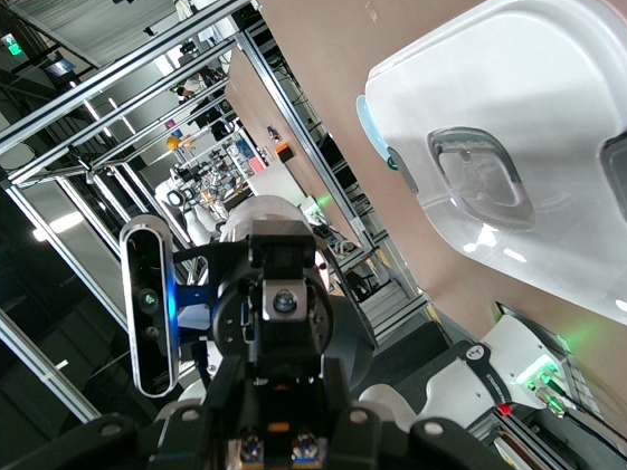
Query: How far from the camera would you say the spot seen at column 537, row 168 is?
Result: ~27.3cm
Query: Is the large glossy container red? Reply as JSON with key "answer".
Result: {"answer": "no"}
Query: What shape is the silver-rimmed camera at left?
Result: A long, rounded pill shape
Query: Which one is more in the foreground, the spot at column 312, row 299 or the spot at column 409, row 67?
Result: the spot at column 312, row 299
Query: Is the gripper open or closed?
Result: The gripper's fingers can't be seen clearly enough to tell whether it is open or closed.
